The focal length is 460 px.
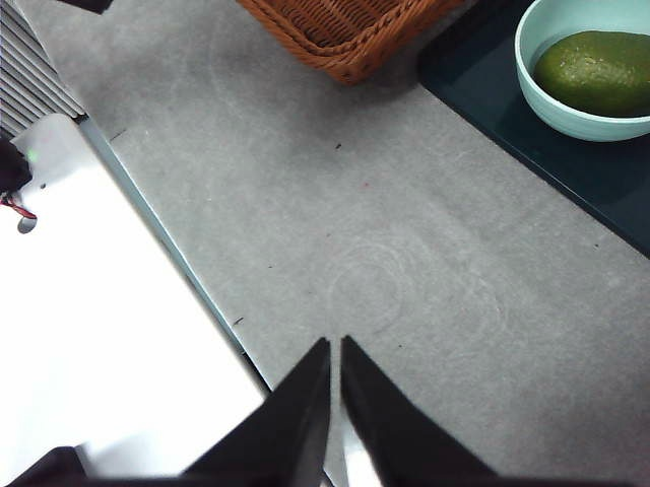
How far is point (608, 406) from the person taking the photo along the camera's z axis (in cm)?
26.5

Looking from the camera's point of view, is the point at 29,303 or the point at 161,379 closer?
the point at 161,379

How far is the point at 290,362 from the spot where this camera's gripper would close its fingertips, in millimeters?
198

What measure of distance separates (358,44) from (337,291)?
0.174 m

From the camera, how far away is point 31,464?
323mm

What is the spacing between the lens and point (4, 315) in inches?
14.74

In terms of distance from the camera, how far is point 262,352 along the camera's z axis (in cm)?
31.8

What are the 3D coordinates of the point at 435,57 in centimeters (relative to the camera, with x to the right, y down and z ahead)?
(8.3, -15.0, 37.3)

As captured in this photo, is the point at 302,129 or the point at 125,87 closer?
the point at 302,129

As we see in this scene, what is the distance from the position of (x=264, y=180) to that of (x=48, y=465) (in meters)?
0.250

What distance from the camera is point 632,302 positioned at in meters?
0.282

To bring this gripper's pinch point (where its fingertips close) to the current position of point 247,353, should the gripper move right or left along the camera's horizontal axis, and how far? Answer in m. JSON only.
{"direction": "left", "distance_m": 0.061}

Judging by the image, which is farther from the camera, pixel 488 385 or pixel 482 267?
pixel 482 267

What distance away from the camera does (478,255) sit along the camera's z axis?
31.2 centimetres

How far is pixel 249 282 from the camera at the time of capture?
0.339m

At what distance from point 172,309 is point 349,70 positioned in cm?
22.8

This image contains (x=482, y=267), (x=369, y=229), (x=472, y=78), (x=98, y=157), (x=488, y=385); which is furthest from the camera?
(x=98, y=157)

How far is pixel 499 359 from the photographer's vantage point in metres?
0.286

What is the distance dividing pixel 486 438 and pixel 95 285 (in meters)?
0.306

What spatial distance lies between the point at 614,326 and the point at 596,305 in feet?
0.050

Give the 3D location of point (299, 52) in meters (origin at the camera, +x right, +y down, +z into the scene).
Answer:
(-0.024, -0.136, 0.329)

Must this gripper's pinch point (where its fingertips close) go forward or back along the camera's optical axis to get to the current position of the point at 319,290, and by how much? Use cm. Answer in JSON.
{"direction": "forward", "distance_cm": 20.2}

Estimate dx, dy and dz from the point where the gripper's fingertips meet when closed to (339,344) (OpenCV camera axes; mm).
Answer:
(4, 40, 186)

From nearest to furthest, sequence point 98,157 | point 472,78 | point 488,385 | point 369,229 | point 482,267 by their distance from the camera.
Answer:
point 488,385 < point 482,267 < point 369,229 < point 472,78 < point 98,157

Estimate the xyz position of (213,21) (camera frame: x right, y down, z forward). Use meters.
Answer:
(-0.116, -0.215, 0.448)

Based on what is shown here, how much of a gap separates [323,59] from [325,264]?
0.475 feet

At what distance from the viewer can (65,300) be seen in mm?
367
